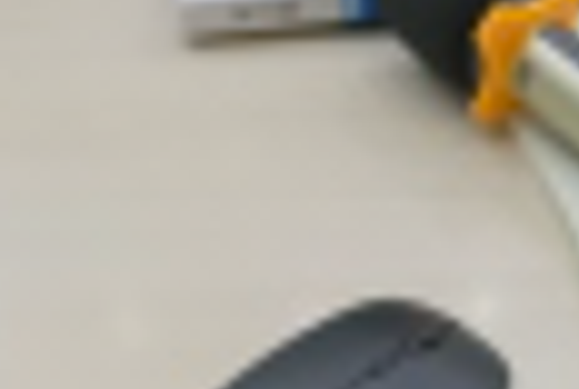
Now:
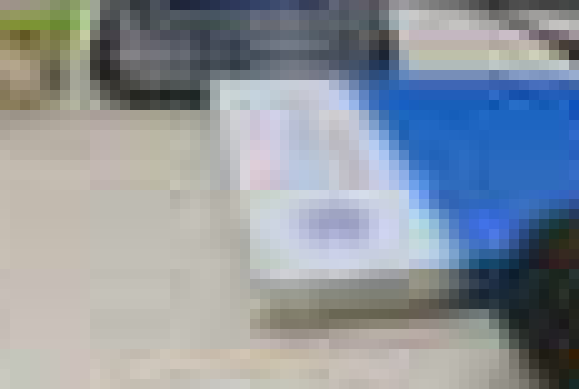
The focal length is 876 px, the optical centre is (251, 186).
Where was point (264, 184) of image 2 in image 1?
out of view
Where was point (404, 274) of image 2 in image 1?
out of view
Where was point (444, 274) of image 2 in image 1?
out of view
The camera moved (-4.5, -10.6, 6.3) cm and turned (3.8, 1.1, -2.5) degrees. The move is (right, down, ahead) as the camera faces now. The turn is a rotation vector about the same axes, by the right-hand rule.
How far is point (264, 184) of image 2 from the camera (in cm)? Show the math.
In image 1: out of view, so can't triangulate
Depth ≈ 44.2 cm
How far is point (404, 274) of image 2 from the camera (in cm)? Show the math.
In image 1: out of view, so can't triangulate
Depth ≈ 38.5 cm
